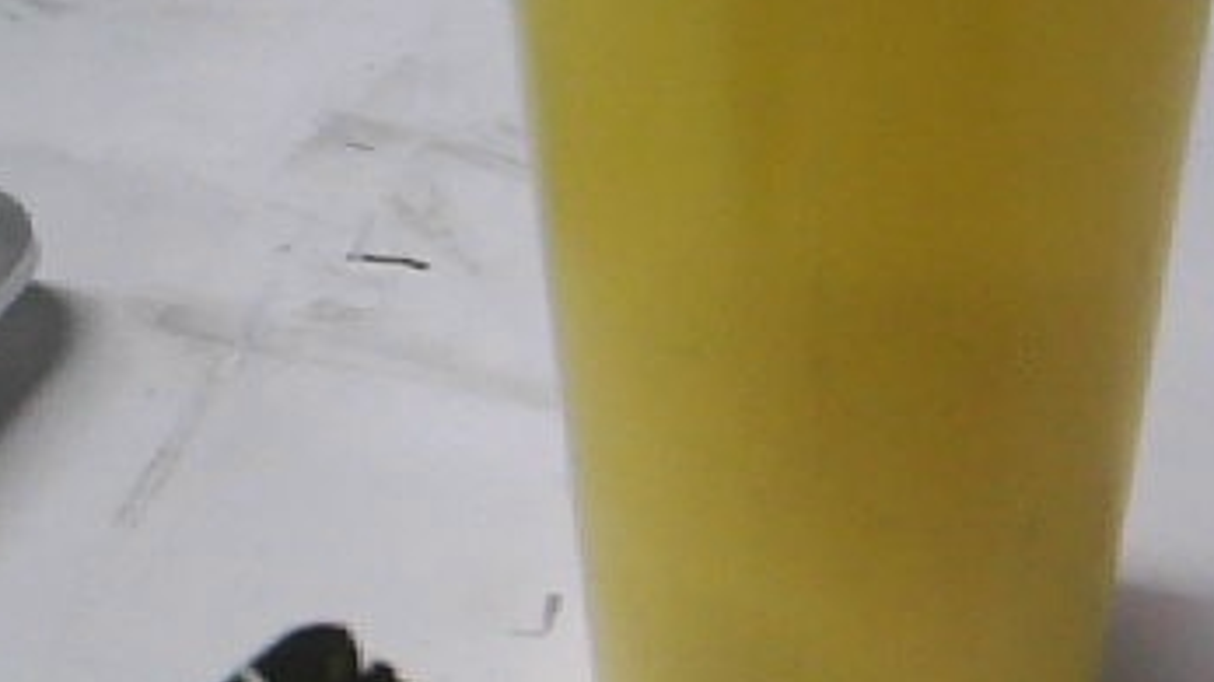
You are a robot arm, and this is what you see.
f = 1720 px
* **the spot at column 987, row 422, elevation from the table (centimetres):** 8.5
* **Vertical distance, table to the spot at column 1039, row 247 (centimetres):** 10.4
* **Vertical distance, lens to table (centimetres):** 19.3
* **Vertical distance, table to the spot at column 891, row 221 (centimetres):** 10.9
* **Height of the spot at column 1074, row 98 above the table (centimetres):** 11.8
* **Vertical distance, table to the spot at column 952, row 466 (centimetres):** 8.0
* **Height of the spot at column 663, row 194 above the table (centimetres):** 10.8
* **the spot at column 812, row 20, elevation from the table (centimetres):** 12.7
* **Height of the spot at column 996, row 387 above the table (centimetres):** 8.9
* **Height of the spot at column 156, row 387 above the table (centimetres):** 0.0
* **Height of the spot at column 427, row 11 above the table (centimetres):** 0.0
